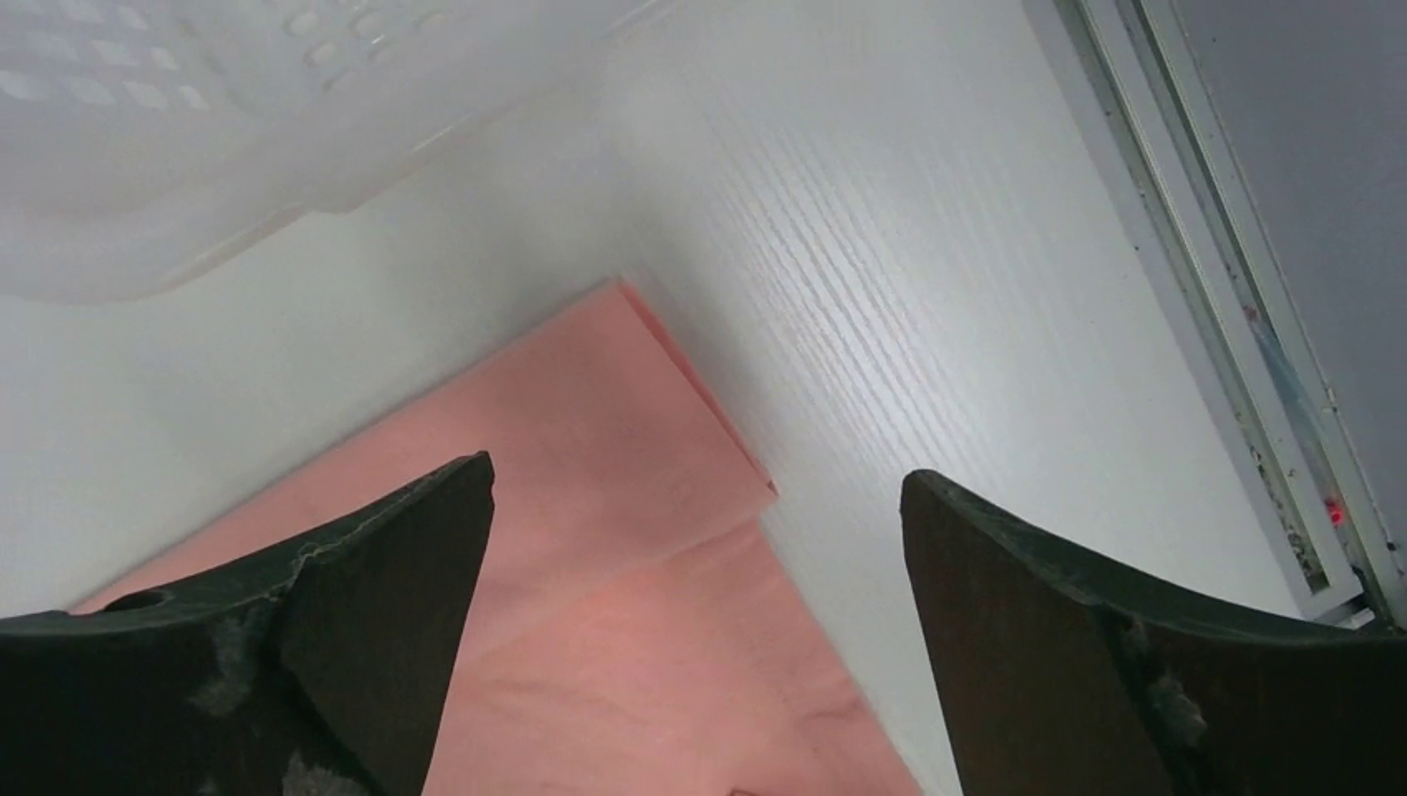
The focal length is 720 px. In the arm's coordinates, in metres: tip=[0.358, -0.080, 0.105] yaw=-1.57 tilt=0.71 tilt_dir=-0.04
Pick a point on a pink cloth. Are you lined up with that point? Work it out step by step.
Pink cloth: pixel (614, 481)
Where the gripper would land if lowered straight down: (689, 405)
Error right in the picture ≈ -0.026 m
Error up in the picture ≈ -0.026 m
Picture right, in the arm's axes = (cos(yaw), sin(yaw)) = (cos(-1.57), sin(-1.57)) = (0.001, -1.000)
Picture up, in the arm's axes = (-sin(yaw), cos(yaw)) = (1.000, 0.001)
Move = error right × picture right + error up × picture up = -0.026 × (0.001, -1.000) + (-0.026) × (1.000, 0.001) = (-0.026, 0.026) m
Goal = tip + move = (0.358, -0.080) + (-0.026, 0.026) = (0.332, -0.054) m
Distance to move = √((-0.026)² + 0.026²) = 0.037 m
Lined up (within 0.02 m)? 0.037 ≥ 0.02, so no
